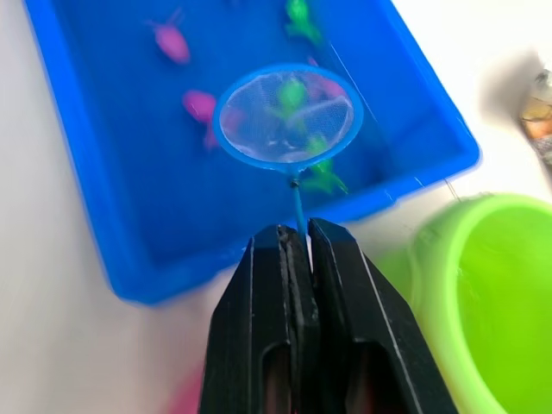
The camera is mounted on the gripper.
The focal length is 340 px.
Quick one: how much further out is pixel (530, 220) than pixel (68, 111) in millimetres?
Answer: approx. 27 mm
